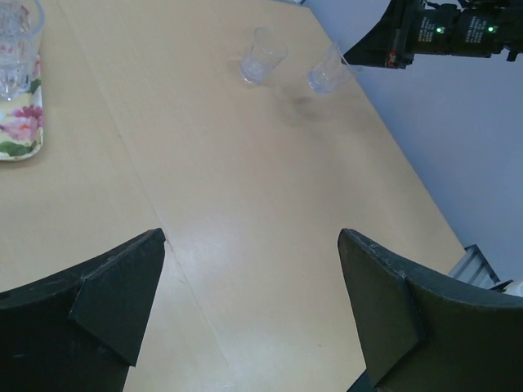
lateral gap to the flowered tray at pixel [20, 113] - 24.4 cm to the left
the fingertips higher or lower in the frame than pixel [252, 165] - lower
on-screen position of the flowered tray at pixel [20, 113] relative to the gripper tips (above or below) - above
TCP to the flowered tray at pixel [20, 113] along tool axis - 19.4 cm
